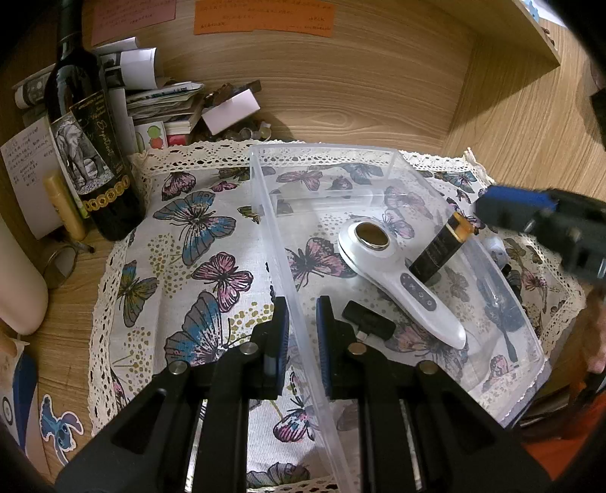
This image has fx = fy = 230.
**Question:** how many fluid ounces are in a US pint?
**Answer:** There are 16 US fluid ounces in a US pint.

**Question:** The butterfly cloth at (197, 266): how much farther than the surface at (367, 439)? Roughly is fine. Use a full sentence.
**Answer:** The distance from the camera to the butterfly cloth at (197, 266) exceeds that to the surface at (367, 439) by 6 in.

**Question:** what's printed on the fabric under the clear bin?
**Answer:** It has a print of blue and pink butterflies.

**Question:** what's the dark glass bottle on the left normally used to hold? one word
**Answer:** Wine

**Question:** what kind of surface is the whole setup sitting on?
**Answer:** It's on a wooden desk or shelf with a wood-grain back panel.

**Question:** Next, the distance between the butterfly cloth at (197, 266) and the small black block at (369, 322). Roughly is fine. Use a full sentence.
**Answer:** The butterfly cloth at (197, 266) and the small black block at (369, 322) are 6 in apart.

